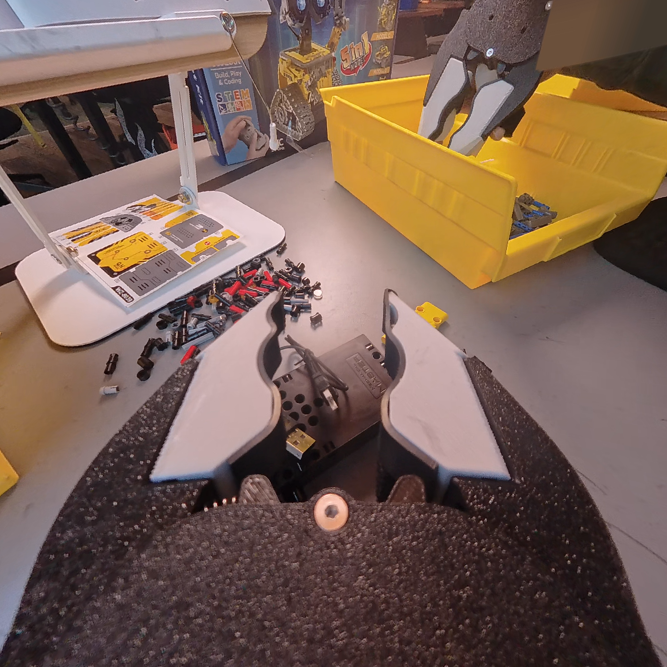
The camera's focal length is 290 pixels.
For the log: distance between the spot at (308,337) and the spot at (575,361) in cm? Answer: 20.1 centimetres.
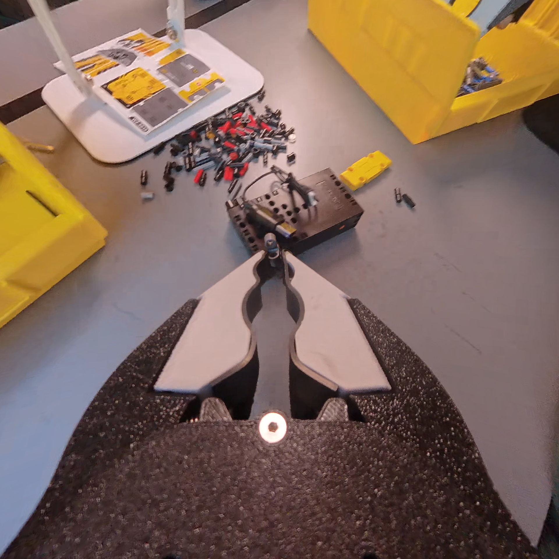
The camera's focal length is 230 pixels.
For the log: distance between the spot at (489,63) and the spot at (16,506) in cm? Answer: 64.8 centimetres.
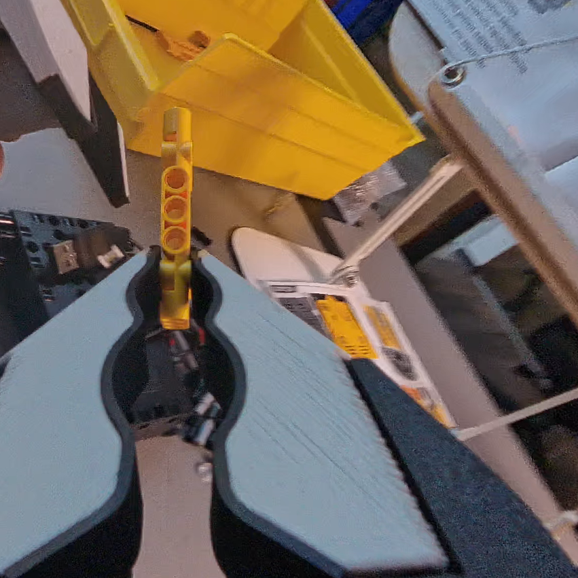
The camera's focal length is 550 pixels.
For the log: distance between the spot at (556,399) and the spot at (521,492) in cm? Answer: 22.0 centimetres.
